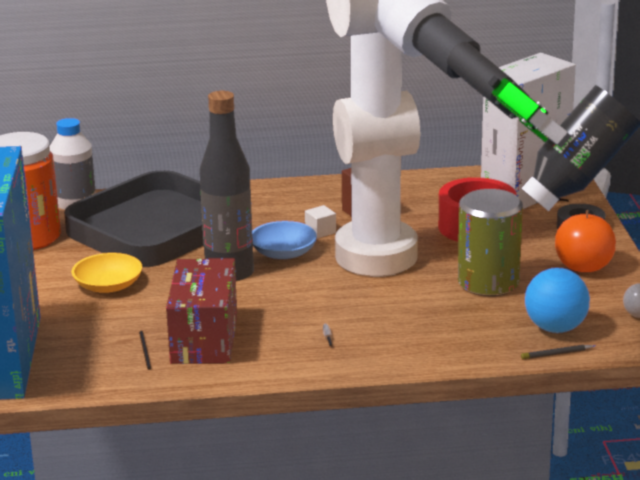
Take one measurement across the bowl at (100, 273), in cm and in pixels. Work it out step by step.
Actual span ≈ 8.2 cm
Endpoints: (72, 273), (140, 273)
Span in the image = 140 − 72 = 68 px
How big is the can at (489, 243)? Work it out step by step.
Actual span ≈ 12.7 cm
Endpoints: (488, 296), (491, 189)
Span in the image = √((491 − 488)² + (296 − 189)²) = 107 px
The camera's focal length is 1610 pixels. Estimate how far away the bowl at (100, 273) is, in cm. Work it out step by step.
Distance = focal length × actual span / span in the image = 1610 × 8.2 / 68 = 194.1 cm
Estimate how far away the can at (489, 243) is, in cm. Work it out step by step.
Distance = focal length × actual span / span in the image = 1610 × 12.7 / 107 = 191.1 cm
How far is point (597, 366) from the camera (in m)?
1.767
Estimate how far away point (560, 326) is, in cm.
180.3
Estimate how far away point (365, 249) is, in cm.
195.1
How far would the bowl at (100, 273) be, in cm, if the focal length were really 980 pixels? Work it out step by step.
Distance = focal length × actual span / span in the image = 980 × 8.2 / 68 = 118.2 cm
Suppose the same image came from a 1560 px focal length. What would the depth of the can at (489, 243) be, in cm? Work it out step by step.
Distance = focal length × actual span / span in the image = 1560 × 12.7 / 107 = 185.2 cm
